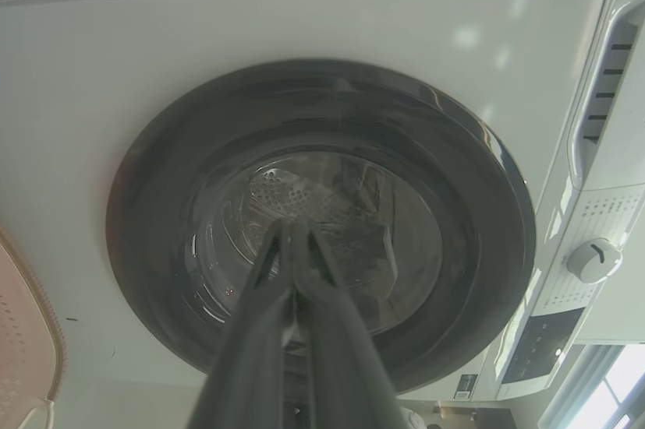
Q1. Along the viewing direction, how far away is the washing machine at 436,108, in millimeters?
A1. 334

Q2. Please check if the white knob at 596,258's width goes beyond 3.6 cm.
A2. yes

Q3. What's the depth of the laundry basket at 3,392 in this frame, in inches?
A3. 18.6

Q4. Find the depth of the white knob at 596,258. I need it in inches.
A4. 18.1

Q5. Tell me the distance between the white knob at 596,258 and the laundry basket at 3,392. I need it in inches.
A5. 29.9

